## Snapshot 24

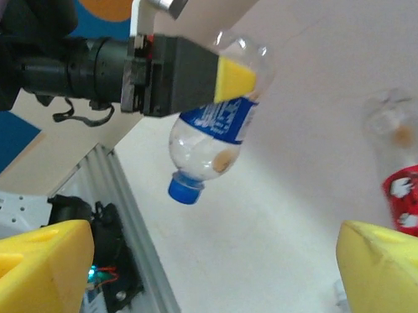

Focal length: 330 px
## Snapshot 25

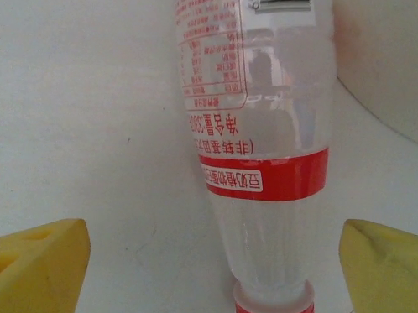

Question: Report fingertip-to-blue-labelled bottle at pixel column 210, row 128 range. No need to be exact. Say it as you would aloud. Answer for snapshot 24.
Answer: eighteen centimetres

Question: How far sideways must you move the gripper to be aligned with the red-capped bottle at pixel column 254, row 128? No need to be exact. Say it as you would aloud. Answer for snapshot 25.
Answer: one centimetre to the right

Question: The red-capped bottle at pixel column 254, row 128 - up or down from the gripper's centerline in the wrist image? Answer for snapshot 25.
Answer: up

